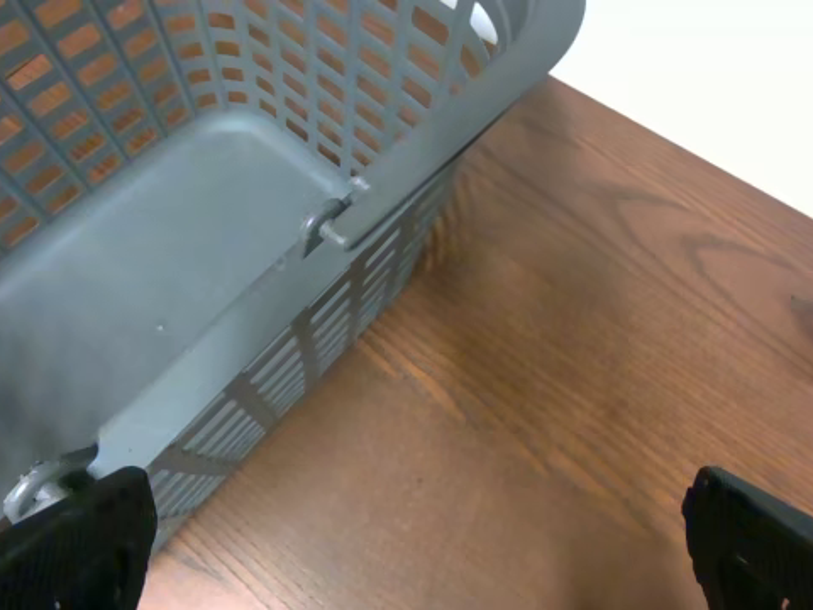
Which way is the grey basket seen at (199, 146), left or right of the gripper jaws? Use a full sentence. Relative to my fingers, the grey basket is on my left.
Suppose you drive the end effector forward by 740 millimeters. Would you still come up short of the grey basket? (Y/N) N
